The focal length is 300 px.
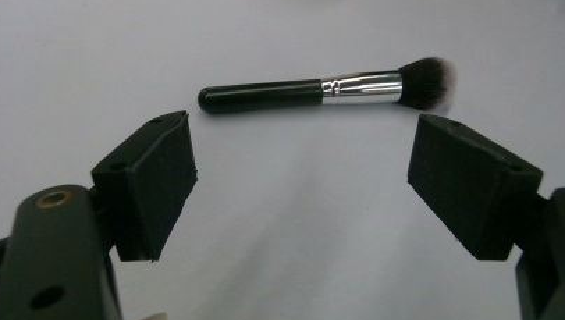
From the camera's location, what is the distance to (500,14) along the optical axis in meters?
0.252

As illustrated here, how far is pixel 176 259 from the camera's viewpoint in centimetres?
15.4

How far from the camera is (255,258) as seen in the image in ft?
0.506

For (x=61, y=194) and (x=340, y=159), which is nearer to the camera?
(x=61, y=194)

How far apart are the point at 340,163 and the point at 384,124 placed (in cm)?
4.3

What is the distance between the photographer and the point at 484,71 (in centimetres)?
21.9

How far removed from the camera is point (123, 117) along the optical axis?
200mm

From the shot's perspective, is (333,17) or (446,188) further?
(333,17)

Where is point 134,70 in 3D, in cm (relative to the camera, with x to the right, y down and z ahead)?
(-10.8, -6.6, 22.1)

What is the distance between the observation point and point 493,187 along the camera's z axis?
0.074m

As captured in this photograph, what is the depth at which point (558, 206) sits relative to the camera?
0.065 meters

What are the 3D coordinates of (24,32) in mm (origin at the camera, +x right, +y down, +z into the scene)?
(-205, -101, 241)

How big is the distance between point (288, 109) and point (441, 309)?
0.462 ft

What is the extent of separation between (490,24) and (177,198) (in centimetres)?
28.3

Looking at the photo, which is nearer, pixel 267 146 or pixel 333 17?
pixel 267 146

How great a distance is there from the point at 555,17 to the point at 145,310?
0.369 m

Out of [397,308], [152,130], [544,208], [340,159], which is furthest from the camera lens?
[340,159]

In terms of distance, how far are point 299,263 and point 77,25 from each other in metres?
0.256

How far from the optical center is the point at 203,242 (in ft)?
0.519

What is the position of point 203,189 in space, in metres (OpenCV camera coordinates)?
(-0.045, 0.017, 0.174)

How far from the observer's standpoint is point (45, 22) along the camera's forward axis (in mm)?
247

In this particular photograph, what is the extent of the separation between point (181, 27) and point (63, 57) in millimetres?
90

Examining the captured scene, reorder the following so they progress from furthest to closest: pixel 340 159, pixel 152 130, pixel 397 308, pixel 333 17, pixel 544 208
pixel 333 17 > pixel 340 159 > pixel 397 308 > pixel 152 130 > pixel 544 208
